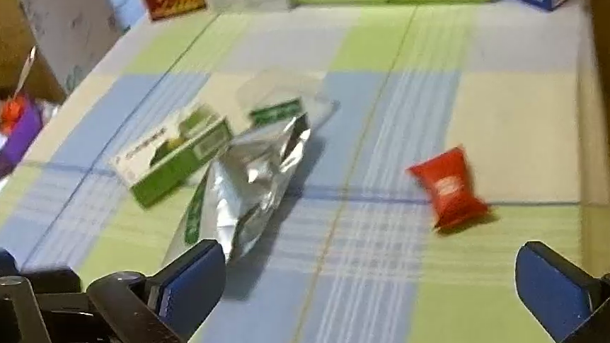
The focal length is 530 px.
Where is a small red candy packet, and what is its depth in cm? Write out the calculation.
Location: (444, 176)
Edge pixels: (434, 158), (463, 223)
Apparent span = sqrt((463 - 434)**2 + (223 - 158)**2) = 71 px
True span ~ 5.7 cm
Distance = focal length * true span / apparent span = 530 * 5.7 / 71 = 42.5 cm
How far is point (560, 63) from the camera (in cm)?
52.6
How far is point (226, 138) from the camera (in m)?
0.50
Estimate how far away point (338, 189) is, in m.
0.44
